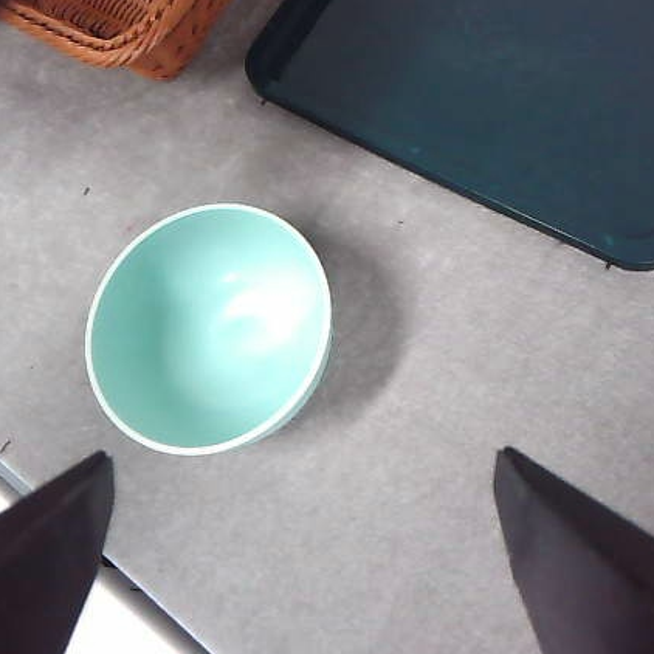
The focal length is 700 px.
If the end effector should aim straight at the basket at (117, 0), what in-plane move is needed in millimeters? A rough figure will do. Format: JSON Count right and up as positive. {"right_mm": -123, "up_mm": 92}
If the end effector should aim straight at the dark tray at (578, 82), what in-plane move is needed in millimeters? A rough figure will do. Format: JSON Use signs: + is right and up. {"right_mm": 142, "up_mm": 48}
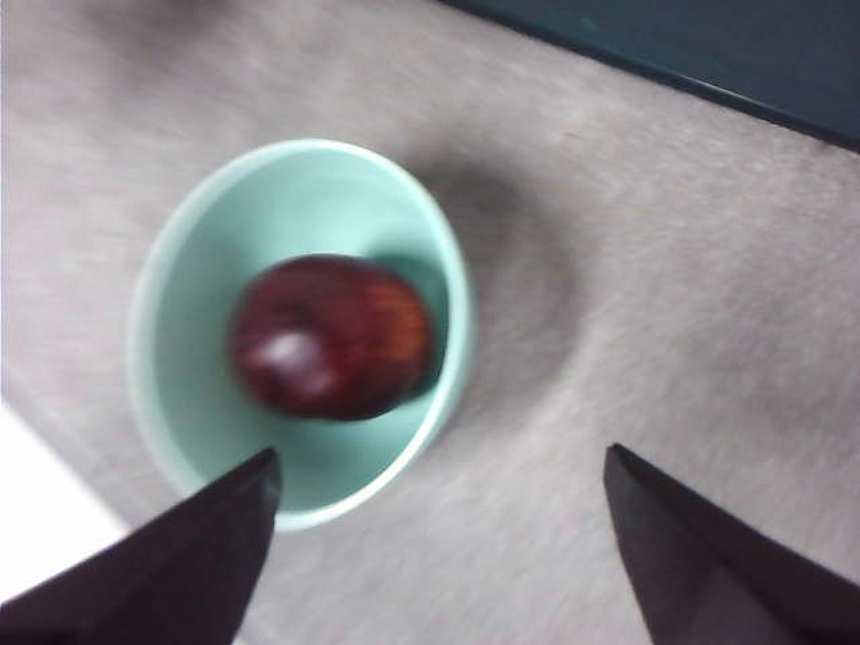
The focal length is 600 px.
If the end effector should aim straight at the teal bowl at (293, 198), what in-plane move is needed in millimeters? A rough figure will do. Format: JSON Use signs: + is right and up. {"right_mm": -54, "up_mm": 34}
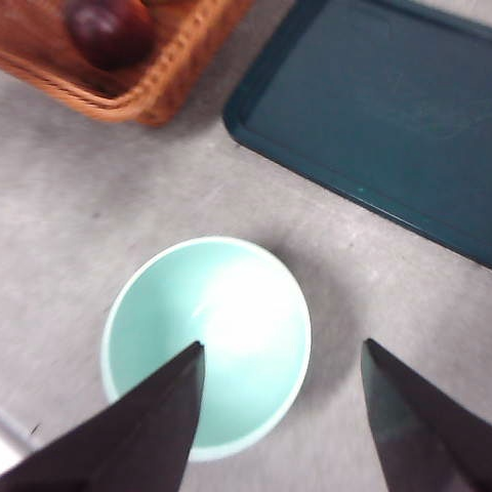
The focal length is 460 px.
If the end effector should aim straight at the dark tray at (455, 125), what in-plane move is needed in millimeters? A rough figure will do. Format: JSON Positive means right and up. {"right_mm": 121, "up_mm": 33}
